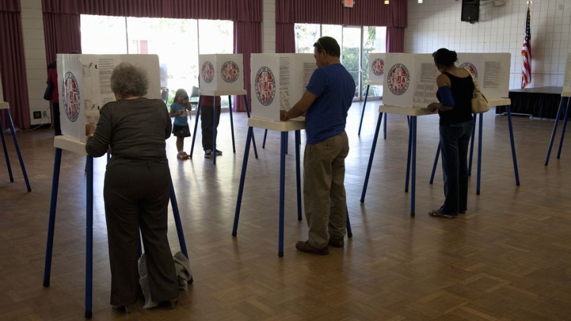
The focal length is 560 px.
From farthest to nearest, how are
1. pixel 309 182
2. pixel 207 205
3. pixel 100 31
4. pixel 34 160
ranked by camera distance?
pixel 100 31 > pixel 34 160 > pixel 207 205 > pixel 309 182

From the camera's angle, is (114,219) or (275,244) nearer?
(114,219)

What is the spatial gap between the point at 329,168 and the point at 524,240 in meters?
1.60

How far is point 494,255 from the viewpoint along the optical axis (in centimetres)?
378

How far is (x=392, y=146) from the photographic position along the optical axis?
826cm

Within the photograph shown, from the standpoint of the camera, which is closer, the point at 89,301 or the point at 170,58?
the point at 89,301

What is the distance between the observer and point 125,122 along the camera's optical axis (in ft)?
8.85

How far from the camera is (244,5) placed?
41.5 feet

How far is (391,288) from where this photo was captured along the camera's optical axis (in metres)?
3.27

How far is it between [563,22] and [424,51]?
13.0 feet

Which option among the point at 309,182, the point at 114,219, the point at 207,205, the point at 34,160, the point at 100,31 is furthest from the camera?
the point at 100,31

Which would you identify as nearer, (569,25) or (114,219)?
(114,219)

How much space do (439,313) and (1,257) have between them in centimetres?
283

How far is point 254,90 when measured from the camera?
403 centimetres

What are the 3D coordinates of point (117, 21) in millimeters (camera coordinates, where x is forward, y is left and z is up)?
(11227, 3350, 2772)

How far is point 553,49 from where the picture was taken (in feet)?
42.9

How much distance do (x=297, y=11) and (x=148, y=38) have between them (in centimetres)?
389

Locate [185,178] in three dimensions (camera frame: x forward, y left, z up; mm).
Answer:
(6156, 1101, -202)

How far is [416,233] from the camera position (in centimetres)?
428

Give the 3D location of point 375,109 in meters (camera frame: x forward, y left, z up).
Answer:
(13.46, -2.17, 1.22)

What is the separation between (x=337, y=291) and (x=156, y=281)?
102cm

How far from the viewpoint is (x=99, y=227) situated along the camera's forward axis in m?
4.44

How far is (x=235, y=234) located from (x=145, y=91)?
5.60 ft
